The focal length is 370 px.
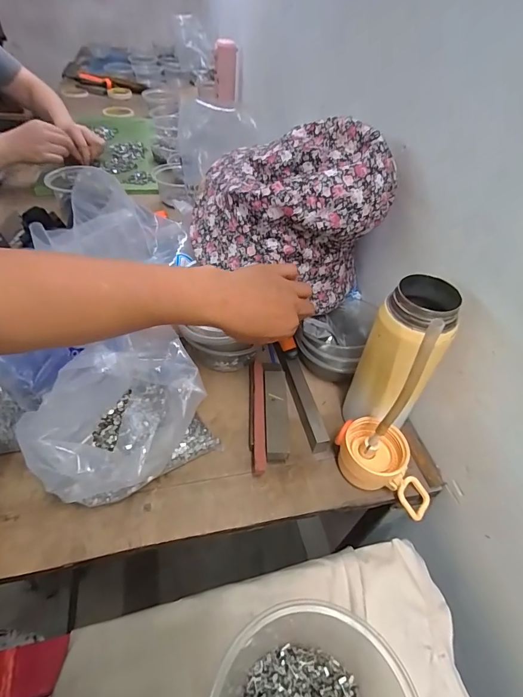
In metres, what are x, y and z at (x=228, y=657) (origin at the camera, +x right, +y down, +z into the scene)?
(-0.023, 0.215, 0.259)

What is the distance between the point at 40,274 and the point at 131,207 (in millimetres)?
264

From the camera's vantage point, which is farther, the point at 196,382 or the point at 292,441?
the point at 292,441

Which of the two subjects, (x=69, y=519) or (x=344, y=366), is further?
(x=344, y=366)

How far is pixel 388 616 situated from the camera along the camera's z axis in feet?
1.12

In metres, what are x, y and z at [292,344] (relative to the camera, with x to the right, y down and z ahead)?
(0.039, -0.005, 0.475)

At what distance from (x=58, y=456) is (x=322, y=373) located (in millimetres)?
310

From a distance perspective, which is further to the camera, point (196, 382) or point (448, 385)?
point (448, 385)

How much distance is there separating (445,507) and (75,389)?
0.39m

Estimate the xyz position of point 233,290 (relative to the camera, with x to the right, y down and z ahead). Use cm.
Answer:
(-2.4, -5.0, 32.3)

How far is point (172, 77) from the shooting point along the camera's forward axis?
157.7 centimetres

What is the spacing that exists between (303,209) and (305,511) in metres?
0.30

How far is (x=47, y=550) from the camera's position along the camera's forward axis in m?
0.33

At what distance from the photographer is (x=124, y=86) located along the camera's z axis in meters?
1.47

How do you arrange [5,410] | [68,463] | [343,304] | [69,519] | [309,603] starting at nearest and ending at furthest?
[309,603], [68,463], [69,519], [5,410], [343,304]

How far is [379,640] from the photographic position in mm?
271

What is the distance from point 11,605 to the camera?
546 mm

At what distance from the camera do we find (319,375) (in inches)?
19.27

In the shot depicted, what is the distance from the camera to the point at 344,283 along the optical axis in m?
0.49

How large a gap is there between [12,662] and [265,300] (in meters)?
0.37

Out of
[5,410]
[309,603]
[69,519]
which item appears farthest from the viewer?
[5,410]

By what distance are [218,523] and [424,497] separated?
0.21 m

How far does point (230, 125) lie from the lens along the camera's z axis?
0.66 meters
